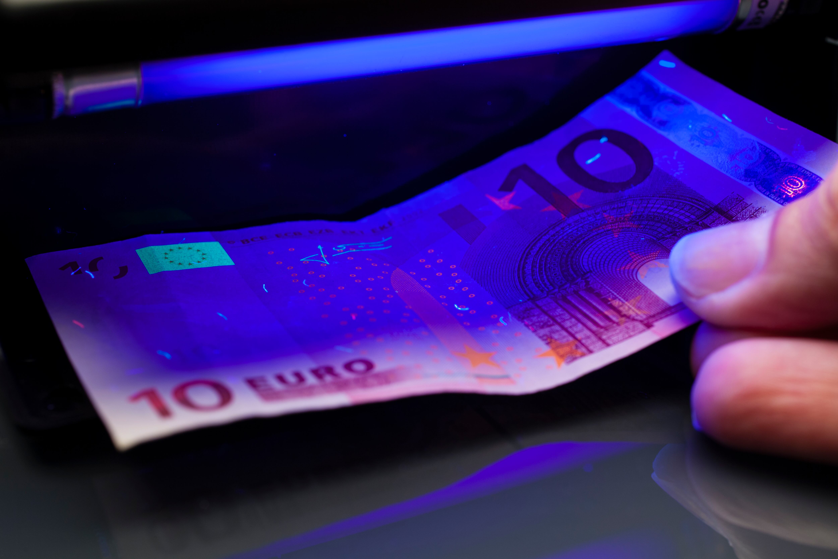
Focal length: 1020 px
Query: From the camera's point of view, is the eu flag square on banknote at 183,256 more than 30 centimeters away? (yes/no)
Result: No.
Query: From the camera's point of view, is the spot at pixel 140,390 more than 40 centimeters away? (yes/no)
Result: No.
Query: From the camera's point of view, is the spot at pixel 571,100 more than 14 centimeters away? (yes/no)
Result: Yes.
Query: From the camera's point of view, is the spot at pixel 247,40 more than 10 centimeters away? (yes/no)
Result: Yes.
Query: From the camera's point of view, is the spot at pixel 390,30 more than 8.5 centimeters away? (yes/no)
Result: Yes.
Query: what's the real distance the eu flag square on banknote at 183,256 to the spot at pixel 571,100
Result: 10.1 centimeters.
